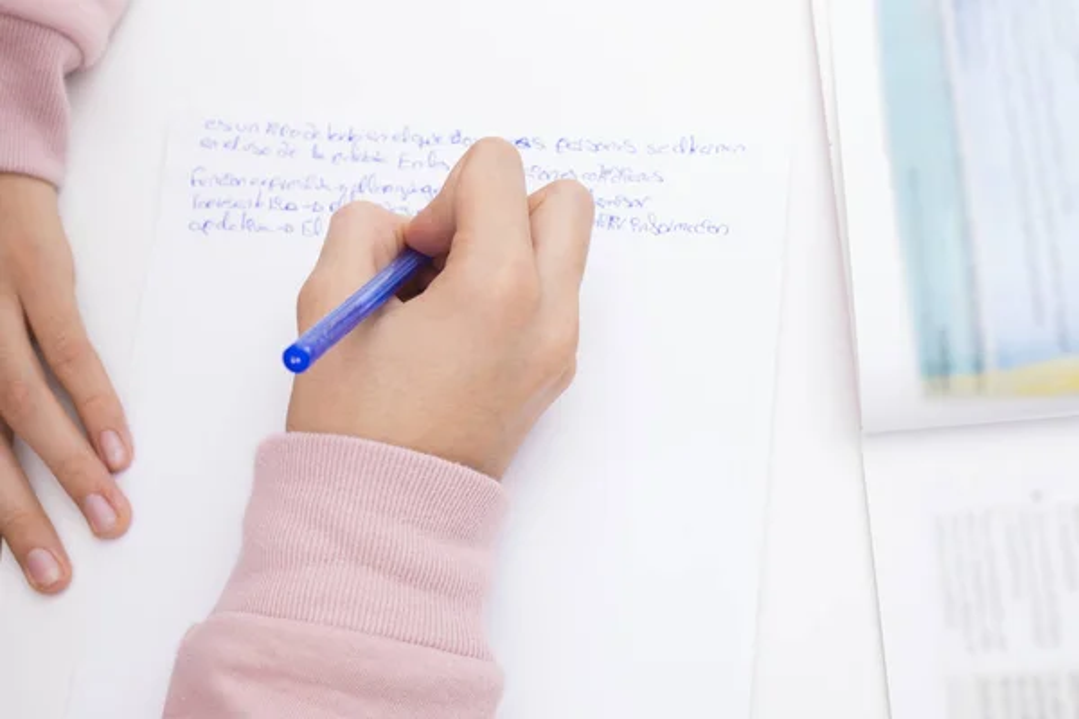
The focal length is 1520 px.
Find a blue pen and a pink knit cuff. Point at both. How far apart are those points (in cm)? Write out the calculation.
Blue pen: pixel (351, 311), depth: about 50.6 cm
Pink knit cuff: pixel (369, 543), depth: about 48.3 cm
Difference in the image plane: about 7.5 cm
Depth difference = 50.6 - 48.3 = 2.3 cm
Total distance = sqrt(difference in the image plane^2 + depth difference^2) = sqrt(7.5^2 + 2.3^2) = 7.8 cm
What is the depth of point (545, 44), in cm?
61.3
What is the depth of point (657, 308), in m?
0.561
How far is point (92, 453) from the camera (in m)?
0.549
